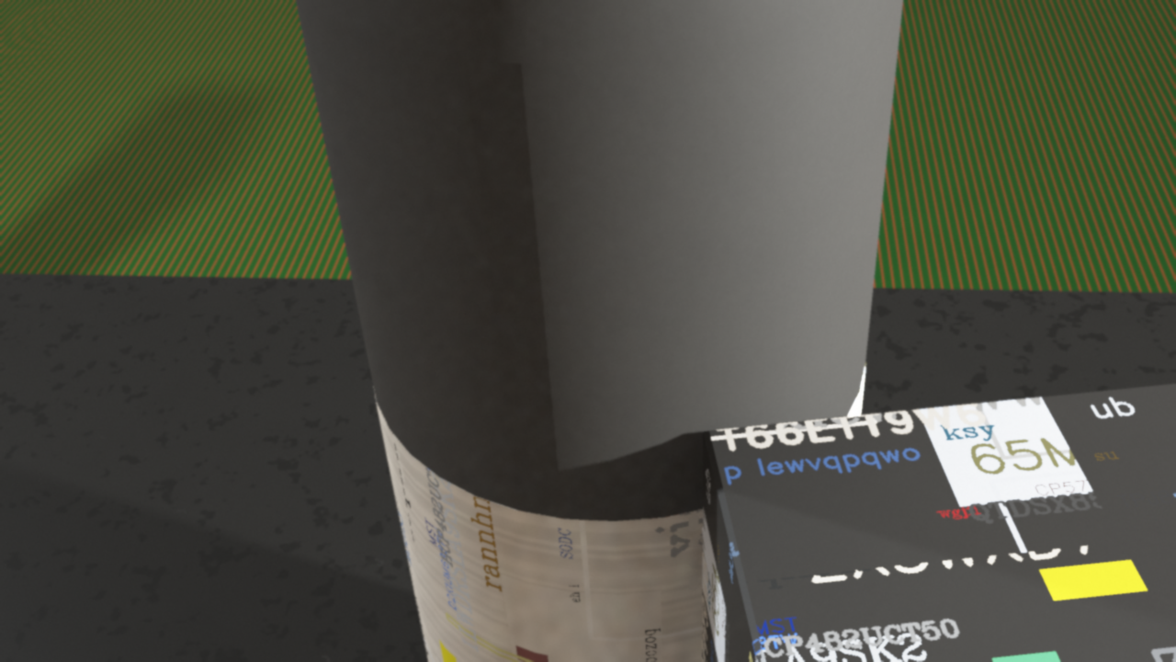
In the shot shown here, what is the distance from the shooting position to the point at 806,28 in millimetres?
160

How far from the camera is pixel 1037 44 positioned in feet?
7.665

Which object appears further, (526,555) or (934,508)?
(526,555)

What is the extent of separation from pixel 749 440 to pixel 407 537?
8.1 centimetres

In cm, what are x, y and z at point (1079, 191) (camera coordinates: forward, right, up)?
(196.3, 73.3, 20.8)

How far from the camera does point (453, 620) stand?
0.238 metres

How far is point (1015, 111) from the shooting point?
7.075 feet

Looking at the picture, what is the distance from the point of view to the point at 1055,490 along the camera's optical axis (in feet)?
0.585

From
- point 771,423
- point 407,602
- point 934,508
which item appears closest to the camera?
point 934,508

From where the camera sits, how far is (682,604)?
21.6cm

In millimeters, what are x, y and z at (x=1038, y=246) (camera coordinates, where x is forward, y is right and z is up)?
(1859, 637, 119)

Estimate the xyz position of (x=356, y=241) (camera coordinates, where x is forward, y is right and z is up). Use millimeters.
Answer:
(196, -34, 13)

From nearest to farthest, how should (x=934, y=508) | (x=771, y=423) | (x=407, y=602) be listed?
(x=934, y=508) < (x=771, y=423) < (x=407, y=602)

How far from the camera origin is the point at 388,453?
23.3cm

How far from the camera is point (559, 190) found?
0.544 ft

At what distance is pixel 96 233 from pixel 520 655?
6.360 ft

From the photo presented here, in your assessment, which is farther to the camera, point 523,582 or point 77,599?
point 77,599

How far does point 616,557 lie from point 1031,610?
6.7 centimetres

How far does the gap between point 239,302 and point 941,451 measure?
1.244 feet

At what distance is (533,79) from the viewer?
0.156 m

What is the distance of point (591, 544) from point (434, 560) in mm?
38

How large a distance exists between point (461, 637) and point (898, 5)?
133 millimetres

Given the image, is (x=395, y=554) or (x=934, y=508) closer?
(x=934, y=508)
